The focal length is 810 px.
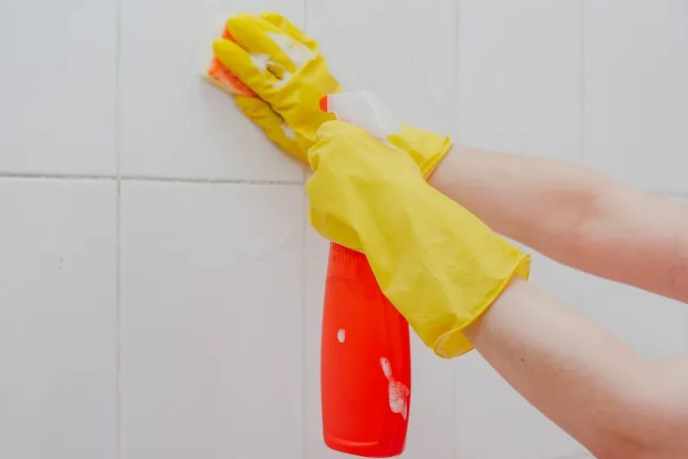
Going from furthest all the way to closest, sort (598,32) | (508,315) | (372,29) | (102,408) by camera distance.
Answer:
(598,32), (372,29), (102,408), (508,315)

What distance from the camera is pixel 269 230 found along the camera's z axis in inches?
36.0

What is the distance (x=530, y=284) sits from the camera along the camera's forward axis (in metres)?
0.65

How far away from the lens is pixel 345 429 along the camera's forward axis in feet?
2.54

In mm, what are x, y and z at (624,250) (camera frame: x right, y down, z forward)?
(290, 21, 839)

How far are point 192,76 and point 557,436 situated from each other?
2.27ft

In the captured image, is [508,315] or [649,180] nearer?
[508,315]

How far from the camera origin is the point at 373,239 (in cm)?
70

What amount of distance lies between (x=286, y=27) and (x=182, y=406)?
421 mm

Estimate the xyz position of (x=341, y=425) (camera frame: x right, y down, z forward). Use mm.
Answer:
(-2, 189, 777)

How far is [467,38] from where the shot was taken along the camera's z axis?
3.43ft

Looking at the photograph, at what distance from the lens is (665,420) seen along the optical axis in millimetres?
584

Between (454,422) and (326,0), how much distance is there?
54cm

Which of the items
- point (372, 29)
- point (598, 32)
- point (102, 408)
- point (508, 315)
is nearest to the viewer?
point (508, 315)

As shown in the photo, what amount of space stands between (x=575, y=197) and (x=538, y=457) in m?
0.43

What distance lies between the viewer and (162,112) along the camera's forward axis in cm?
86

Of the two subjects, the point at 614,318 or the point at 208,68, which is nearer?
the point at 208,68

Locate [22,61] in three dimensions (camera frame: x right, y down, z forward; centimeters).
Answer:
(-31, -16, 79)

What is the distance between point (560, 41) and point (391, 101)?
30cm

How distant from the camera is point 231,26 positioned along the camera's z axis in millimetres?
856

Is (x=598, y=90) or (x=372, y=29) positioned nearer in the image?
(x=372, y=29)

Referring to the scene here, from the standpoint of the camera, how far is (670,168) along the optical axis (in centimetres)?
124

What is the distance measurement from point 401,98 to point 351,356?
36cm
